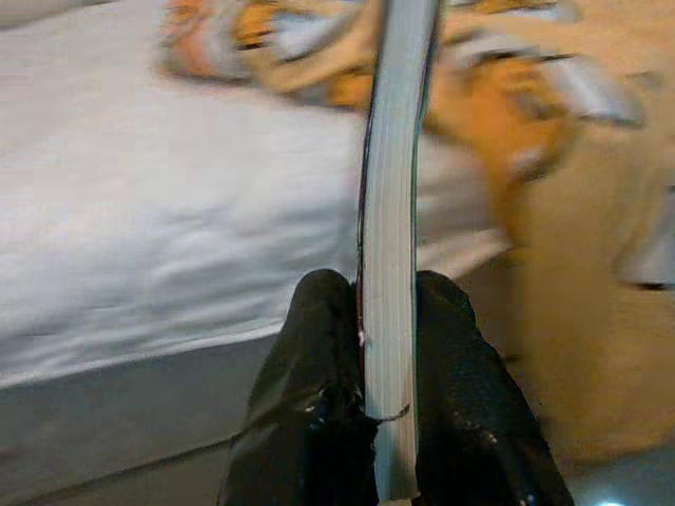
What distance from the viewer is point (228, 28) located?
51.4 centimetres

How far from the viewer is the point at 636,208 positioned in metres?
0.348

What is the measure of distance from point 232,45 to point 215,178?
18.5 centimetres

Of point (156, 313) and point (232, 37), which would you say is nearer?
point (156, 313)

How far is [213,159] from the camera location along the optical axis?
44.7 centimetres

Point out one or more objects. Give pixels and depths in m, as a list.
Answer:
- book (392, 212): 0.073 m

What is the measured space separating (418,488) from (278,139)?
1.379ft

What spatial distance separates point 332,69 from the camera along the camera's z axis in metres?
0.457

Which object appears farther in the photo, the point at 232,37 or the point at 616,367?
the point at 232,37

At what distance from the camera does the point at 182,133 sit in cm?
49.4

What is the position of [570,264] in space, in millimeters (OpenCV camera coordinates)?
(196, 13, 356)

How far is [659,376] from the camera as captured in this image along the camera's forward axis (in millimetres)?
370

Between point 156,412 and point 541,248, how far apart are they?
0.425 m

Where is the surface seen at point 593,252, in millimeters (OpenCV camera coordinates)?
(213, 3, 352)

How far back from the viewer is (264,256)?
0.398 metres

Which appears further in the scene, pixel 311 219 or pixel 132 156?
pixel 132 156

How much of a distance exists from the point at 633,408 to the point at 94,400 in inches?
20.58

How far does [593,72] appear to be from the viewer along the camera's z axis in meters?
0.397
